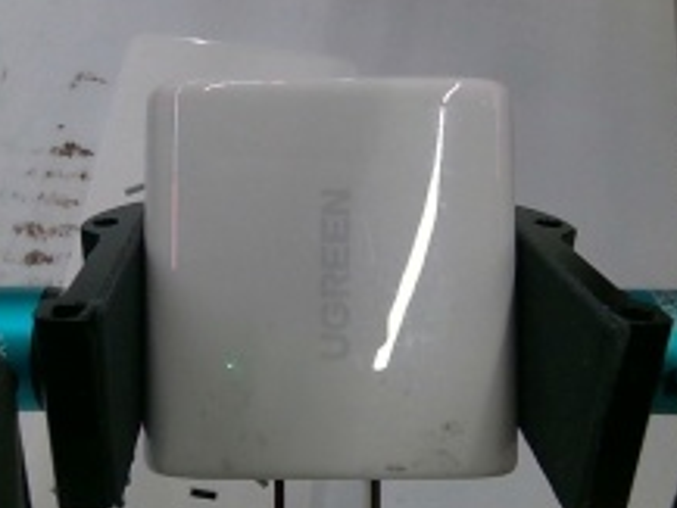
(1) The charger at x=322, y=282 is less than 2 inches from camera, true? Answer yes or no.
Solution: no
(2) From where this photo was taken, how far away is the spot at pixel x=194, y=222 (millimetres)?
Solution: 89 millimetres
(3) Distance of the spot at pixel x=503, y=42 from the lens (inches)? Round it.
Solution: 12 inches
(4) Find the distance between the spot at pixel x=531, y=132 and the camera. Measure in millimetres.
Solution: 279 millimetres
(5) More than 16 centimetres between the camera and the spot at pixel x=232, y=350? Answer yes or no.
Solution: no
